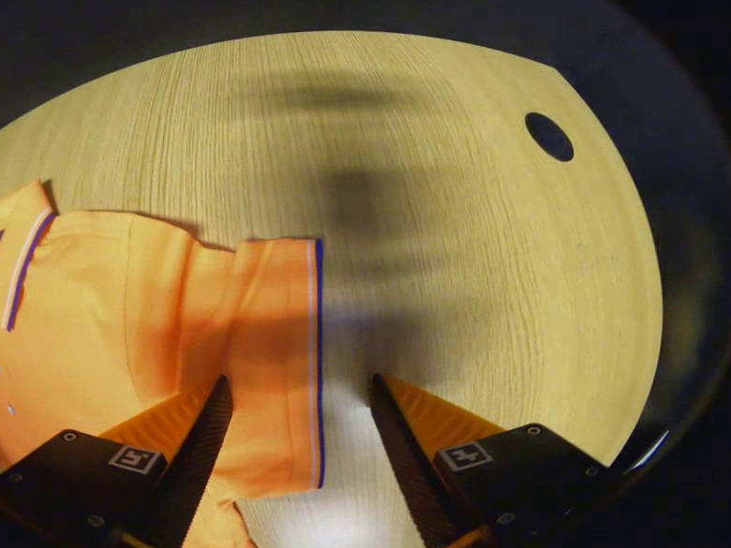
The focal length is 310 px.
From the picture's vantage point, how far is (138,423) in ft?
0.248

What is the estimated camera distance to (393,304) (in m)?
0.147

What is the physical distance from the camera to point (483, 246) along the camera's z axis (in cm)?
16.2

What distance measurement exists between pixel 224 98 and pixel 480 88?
0.659 feet

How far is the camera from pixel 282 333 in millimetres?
135

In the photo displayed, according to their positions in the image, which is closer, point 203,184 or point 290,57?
point 203,184

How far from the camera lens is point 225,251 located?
13.6 centimetres

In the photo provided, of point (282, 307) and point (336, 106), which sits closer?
point (282, 307)

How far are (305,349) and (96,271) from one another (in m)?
0.128

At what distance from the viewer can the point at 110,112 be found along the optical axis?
0.132m

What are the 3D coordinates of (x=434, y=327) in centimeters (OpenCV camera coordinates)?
(3.6, 3.1, 14.9)

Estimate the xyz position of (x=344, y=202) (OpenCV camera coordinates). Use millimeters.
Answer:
(-10, -41, 151)

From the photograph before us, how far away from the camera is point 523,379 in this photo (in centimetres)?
15.5

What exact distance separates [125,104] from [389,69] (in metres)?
0.206

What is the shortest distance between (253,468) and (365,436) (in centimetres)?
6.3

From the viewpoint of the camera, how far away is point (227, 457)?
119 mm

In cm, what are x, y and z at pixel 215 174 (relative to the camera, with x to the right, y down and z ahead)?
(-8.0, -6.2, 14.1)

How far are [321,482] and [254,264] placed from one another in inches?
5.52

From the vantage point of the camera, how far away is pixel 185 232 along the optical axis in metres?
0.133

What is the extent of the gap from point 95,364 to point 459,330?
0.203 m
